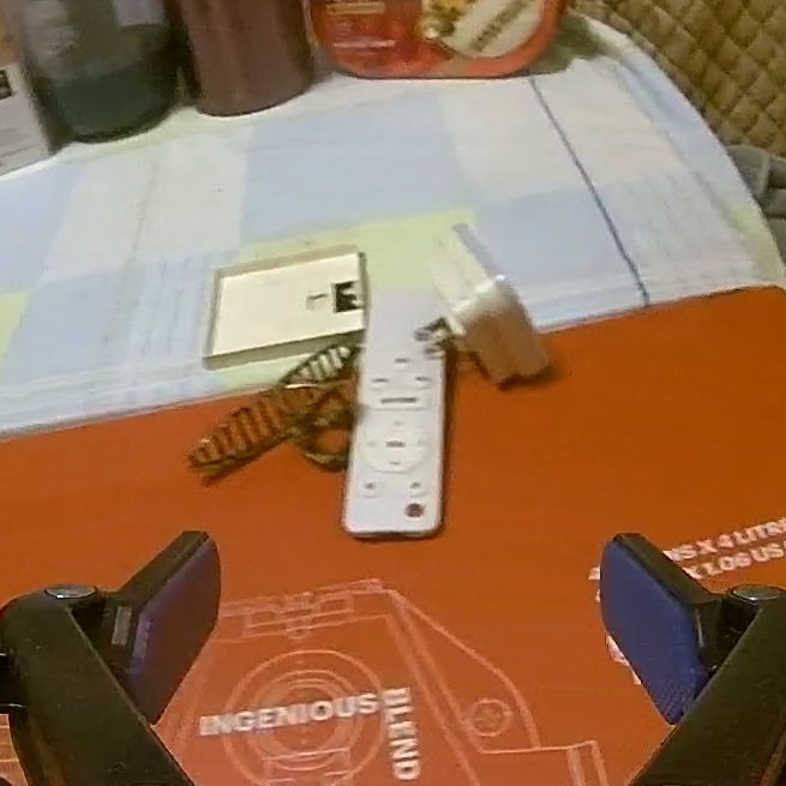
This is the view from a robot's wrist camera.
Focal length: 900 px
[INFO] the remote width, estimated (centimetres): 4.1
